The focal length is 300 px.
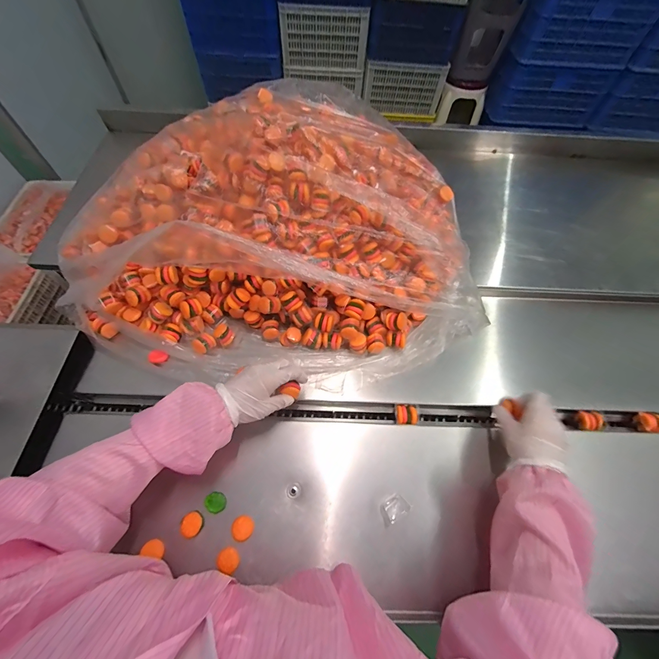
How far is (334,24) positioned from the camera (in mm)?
1558

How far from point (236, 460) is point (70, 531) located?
19.0 cm

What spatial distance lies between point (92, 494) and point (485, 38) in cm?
256.4

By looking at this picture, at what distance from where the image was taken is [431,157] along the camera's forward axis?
0.817 m

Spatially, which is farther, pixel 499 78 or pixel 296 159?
pixel 499 78

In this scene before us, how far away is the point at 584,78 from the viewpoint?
5.389 feet

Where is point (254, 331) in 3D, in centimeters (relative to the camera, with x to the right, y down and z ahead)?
(-13.7, 0.4, 55.9)

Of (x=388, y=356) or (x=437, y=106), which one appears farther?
(x=437, y=106)

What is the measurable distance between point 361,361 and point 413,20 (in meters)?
1.945

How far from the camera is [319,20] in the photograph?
1.549m

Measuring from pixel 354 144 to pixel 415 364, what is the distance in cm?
39.8

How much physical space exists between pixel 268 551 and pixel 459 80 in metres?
2.419

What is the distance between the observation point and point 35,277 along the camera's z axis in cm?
119.7

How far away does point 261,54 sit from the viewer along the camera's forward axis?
1685mm

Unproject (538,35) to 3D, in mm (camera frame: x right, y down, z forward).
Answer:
(988, -1393, 1444)

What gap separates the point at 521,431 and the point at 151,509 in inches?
20.58

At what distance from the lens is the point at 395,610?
38.2cm

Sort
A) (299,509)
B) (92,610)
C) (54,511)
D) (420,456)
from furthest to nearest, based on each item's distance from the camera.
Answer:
(420,456)
(299,509)
(54,511)
(92,610)

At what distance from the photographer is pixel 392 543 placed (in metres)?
0.423

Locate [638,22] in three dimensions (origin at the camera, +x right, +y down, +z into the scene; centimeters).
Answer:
(145.0, -144.4, 143.2)

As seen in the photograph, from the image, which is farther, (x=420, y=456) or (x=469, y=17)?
(x=469, y=17)

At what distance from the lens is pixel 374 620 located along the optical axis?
0.894 feet

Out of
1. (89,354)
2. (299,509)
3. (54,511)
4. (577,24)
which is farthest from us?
(577,24)
